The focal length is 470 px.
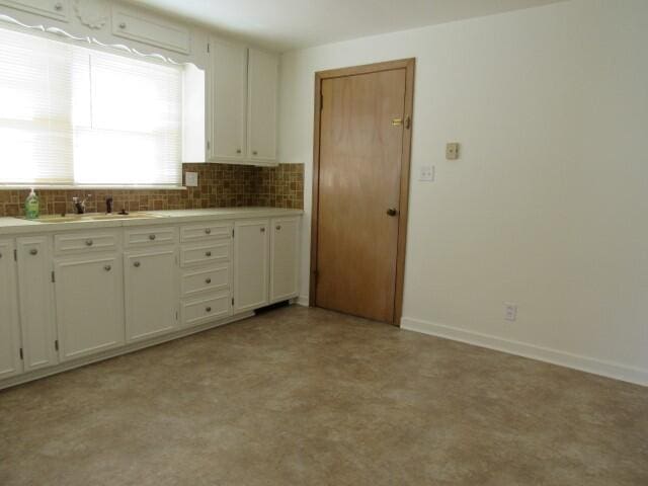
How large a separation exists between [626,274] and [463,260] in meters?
1.00

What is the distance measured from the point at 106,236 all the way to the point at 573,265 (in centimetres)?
290

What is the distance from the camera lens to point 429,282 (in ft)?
11.7

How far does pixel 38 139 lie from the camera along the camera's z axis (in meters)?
2.99

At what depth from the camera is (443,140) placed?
134 inches

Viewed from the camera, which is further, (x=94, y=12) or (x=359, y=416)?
(x=94, y=12)

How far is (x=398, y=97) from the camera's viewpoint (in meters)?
3.57

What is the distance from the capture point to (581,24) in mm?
2820

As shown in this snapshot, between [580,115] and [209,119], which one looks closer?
[580,115]

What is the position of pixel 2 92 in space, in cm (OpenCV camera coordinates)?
(-193, -90, 279)

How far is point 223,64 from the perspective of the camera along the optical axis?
3.68m

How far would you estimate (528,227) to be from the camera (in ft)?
10.2

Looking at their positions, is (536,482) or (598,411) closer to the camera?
(536,482)

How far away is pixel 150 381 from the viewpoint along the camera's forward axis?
8.73 ft

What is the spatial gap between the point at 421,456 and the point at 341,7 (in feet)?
8.78

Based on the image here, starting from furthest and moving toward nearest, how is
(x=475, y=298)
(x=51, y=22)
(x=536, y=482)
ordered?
(x=475, y=298), (x=51, y=22), (x=536, y=482)

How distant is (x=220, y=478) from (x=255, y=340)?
1.54m

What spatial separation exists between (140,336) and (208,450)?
4.19 ft

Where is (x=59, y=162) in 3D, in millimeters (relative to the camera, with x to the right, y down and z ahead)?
(-1762, -536, 3104)

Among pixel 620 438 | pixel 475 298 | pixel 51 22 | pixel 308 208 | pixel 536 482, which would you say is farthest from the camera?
pixel 308 208

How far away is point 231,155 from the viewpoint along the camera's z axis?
152 inches

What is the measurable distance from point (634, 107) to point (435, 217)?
1.37 metres

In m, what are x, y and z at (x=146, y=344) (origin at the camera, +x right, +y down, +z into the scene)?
(-1.20, 0.69, 3.16)
